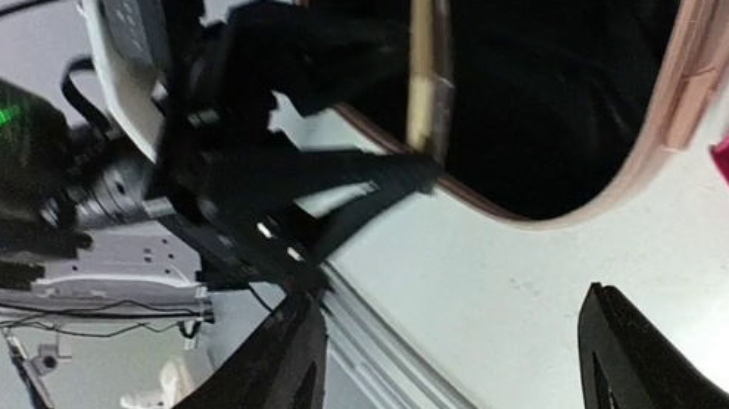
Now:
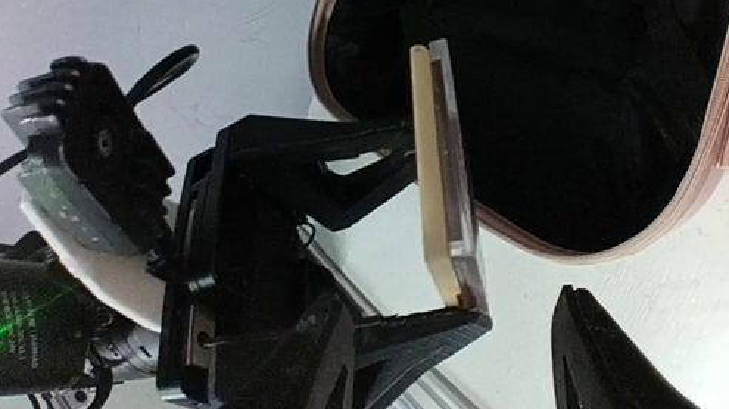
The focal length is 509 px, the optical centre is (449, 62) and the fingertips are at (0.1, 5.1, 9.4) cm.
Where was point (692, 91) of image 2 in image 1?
[645, 81]
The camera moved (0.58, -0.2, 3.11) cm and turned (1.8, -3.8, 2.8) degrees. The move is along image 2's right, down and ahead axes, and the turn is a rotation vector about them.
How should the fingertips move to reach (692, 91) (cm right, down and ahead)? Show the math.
Same point in image 1: (645, 81)
Lens distortion: too large to triangulate
Estimated depth ≈ 28.5 cm
Right of the camera ≈ 14.8 cm
Down from the camera ≈ 1.8 cm
Offset = (right, down, depth) - fingertips = (14.8, 1.8, 28.5) - (0.1, 5.1, 9.4) = (14.7, -3.3, 19.1) cm
Would closing now pinch that exact spot? no
